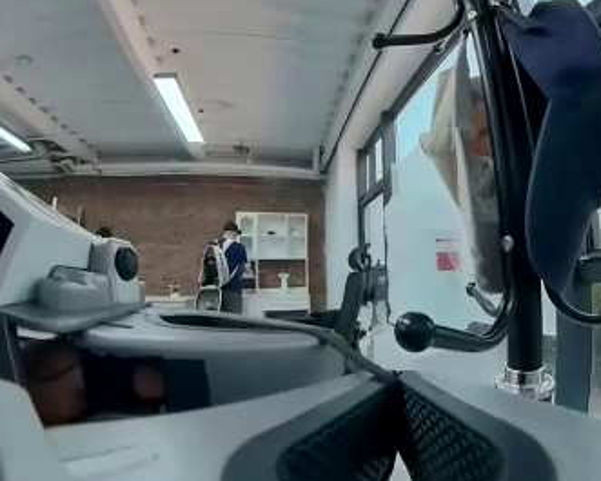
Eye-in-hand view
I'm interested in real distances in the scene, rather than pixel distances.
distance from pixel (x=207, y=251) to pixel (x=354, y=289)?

About 1.86 m

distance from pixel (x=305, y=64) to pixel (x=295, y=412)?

About 2.70 m

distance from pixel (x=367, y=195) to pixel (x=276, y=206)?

About 1.52 m

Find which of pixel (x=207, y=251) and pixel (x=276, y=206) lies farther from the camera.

Pixel (x=276, y=206)

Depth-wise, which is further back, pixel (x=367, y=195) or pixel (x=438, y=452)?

Pixel (x=367, y=195)

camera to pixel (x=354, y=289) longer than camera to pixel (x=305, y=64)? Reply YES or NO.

NO

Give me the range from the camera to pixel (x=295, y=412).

About 0.08 m

